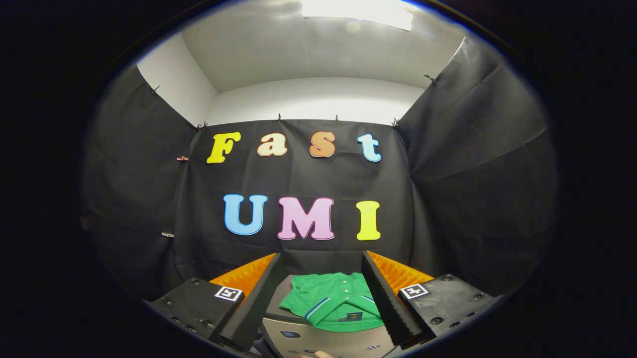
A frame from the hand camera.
Is the folded green shirt at (336,301) less than 0.14 m from the camera? Answer yes or no.
no

Okay, how far behind point (279,219) does point (215,113) sit in m?
0.83

Which sits further from the lens, point (394,81) or point (254,176)?
point (394,81)

Check: point (281,85) nearer than 4 m to camera? Answer yes or no.
yes

How much extra distance from the camera does point (309,65) have compared with point (378,217) in m?
0.77

If you stretched a string from point (215,113) straight to the folded green shirt at (336,301), how long would it be in m?
2.71

